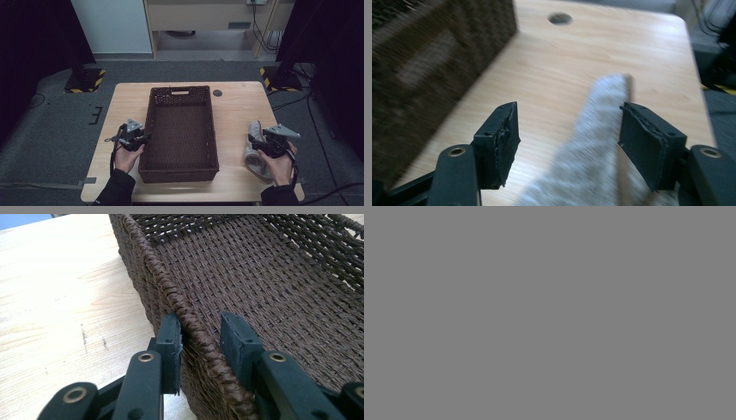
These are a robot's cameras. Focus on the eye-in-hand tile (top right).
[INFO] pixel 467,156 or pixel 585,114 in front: pixel 467,156
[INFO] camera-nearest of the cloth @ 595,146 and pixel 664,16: cloth @ 595,146
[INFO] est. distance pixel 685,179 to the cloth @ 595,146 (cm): 14.0
